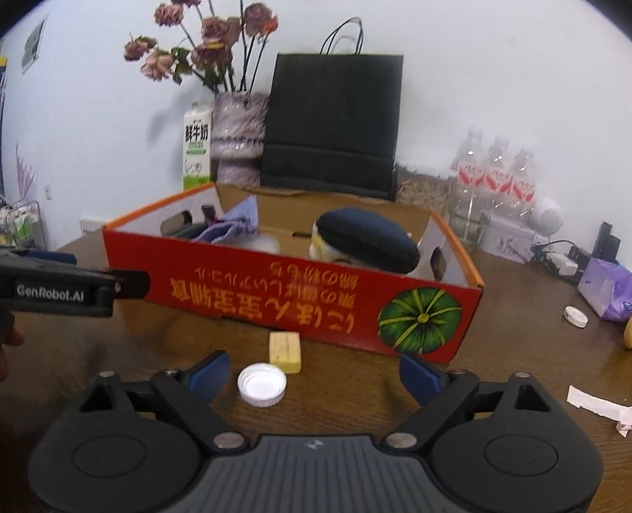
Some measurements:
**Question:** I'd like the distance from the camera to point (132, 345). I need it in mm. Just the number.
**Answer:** 198

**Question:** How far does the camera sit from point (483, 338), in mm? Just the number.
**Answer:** 249

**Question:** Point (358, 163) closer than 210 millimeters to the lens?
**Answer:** Nope

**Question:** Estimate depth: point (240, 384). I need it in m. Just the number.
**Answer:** 0.170

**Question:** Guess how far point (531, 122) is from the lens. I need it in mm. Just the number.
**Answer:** 437

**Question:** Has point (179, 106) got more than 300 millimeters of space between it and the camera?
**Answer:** Yep

